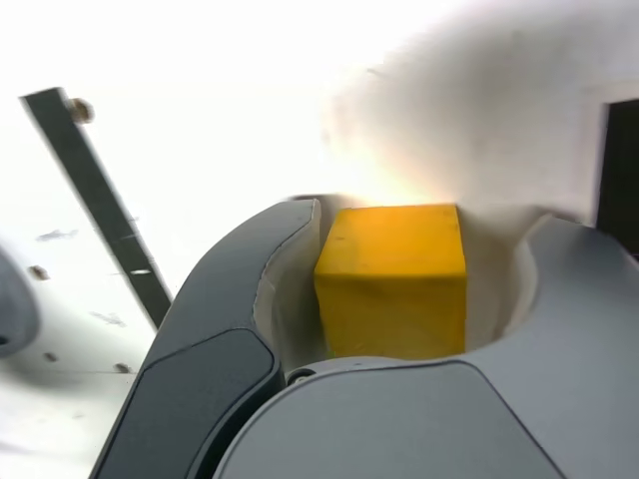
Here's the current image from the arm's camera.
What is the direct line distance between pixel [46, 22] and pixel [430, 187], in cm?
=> 13.9 cm
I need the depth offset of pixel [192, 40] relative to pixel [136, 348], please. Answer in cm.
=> -9.0 cm
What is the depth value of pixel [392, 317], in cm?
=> 11.0 cm
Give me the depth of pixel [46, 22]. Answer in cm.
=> 12.8 cm
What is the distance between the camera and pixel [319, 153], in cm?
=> 13.0 cm
